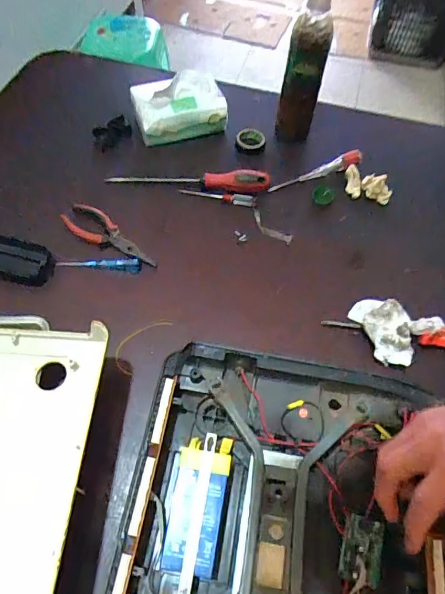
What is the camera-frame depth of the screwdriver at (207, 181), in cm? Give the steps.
Opposite edges: (104, 181), (270, 181)
Real size across the line of sight ~ 25.3 cm
Apparent size = 270 - 104 = 166 px
Focal length ~ 420 px
Distance from the camera = focal length * real size / apparent size = 420 * 25.3 / 166 = 64.0 cm
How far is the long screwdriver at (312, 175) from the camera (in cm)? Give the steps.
Opposite edges: (270, 192), (361, 152)
Real size across the line of sight ~ 16.0 cm
Apparent size = sqrt((361 - 270)**2 + (192 - 152)**2) = 99 px
Distance from the camera = focal length * real size / apparent size = 420 * 16.0 / 99 = 67.9 cm
